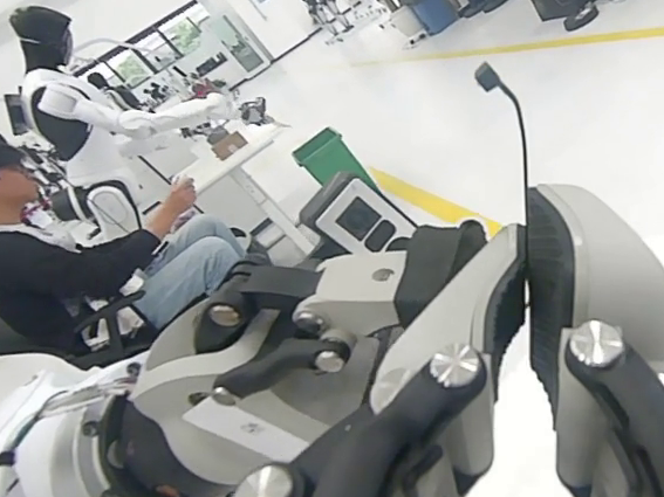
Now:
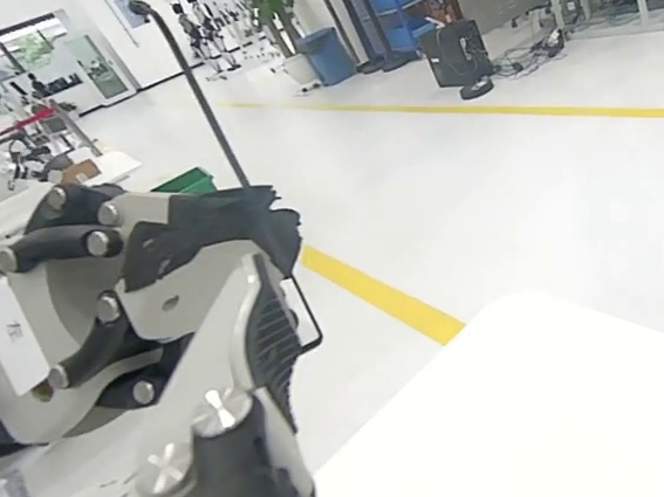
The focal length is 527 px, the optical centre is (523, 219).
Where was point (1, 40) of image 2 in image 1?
[161, 29]
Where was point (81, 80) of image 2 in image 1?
[226, 57]
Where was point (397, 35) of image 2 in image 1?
out of view
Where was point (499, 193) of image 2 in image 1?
[614, 126]
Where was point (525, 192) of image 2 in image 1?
[642, 123]
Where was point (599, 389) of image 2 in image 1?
out of view
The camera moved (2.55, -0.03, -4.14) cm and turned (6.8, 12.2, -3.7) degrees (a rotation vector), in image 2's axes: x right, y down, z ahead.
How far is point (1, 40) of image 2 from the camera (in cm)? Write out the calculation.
In image 1: (161, 29)
Lens distortion: small
Corrected for the turn = (161, 29) rotated by (-6.8, -12.2, 3.7) degrees = (0, 38)
Shift in y = 38 − 40 = -2 px, too small to triangulate
Estimated depth ≈ 533.7 cm
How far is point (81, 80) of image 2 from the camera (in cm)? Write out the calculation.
In image 1: (226, 57)
Lens distortion: small
Corrected for the turn = (226, 57) rotated by (-6.8, -12.2, 3.7) degrees = (81, 79)
Shift in y = 79 − 80 = -1 px, too small to triangulate
Estimated depth ≈ 567.6 cm
